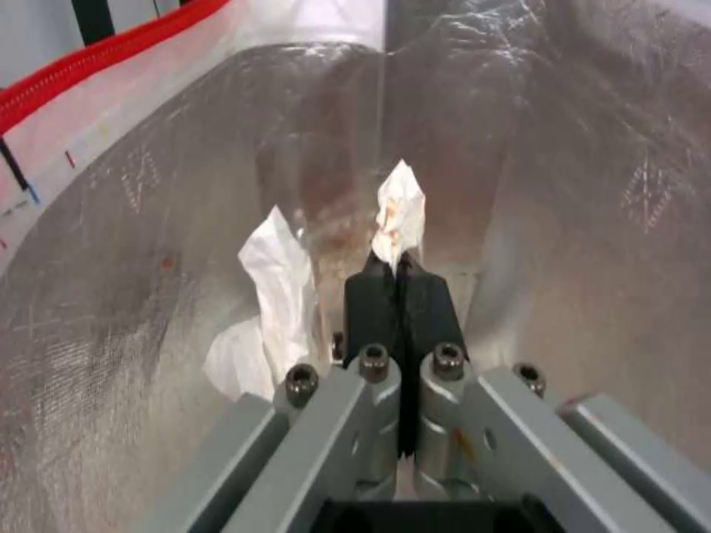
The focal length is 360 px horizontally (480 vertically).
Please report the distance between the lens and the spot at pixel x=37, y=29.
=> roughly 0.621 m
